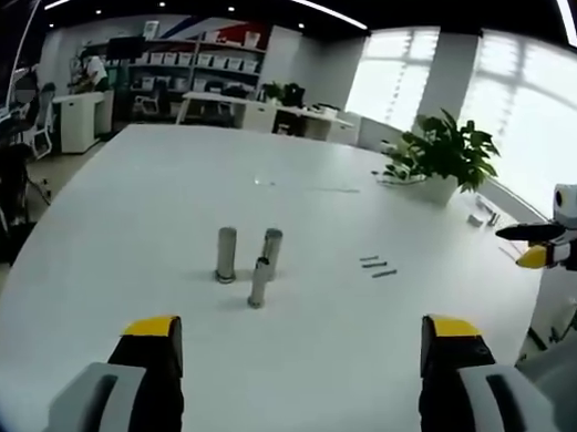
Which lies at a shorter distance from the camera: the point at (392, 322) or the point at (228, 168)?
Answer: That's the point at (392, 322).
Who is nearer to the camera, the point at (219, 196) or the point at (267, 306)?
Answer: Looks like the point at (267, 306).
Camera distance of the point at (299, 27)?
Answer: Looks like 4.313 meters.
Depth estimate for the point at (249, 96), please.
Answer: Its depth is about 3.626 meters.
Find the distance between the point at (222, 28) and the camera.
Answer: The point at (222, 28) sits about 4.010 meters away.
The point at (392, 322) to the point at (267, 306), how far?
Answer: About 0.160 meters apart.
